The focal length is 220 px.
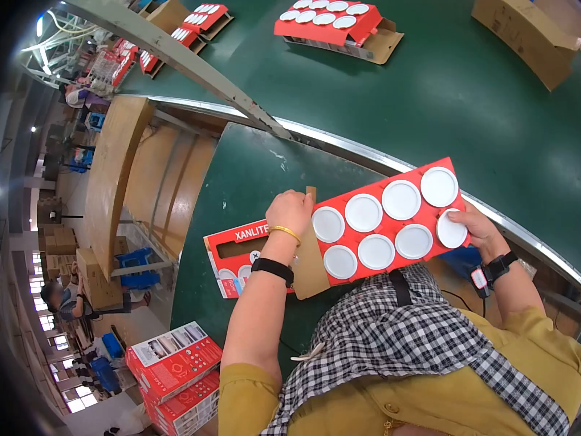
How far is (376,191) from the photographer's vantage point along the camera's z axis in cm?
39.2

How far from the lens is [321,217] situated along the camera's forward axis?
44.8 centimetres

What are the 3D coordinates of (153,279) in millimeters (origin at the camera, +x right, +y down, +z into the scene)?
(-1443, 620, 1933)

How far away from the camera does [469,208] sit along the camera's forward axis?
12.71 inches

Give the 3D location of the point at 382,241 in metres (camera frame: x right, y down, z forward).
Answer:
(0.173, 0.044, 0.396)

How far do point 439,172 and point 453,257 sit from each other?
72.3 centimetres

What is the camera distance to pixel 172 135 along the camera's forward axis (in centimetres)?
179.2

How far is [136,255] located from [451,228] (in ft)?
8.363

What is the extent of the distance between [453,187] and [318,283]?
1.079 ft

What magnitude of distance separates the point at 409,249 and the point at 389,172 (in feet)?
0.691

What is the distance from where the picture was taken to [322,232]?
0.450 meters

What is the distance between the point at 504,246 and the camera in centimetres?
26.3

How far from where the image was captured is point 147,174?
2.084 metres

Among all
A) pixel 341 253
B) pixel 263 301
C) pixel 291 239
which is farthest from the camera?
pixel 341 253

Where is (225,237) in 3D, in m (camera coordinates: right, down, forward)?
(-0.166, 0.048, 0.548)

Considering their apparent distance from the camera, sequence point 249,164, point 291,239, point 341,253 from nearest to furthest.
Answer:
point 291,239, point 341,253, point 249,164

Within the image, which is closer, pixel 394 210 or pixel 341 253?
pixel 394 210

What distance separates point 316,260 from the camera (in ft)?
1.487

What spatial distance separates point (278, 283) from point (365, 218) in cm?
20.5

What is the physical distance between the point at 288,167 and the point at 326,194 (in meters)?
0.126

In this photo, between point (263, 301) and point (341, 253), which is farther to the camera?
point (341, 253)

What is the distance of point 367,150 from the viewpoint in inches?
20.65
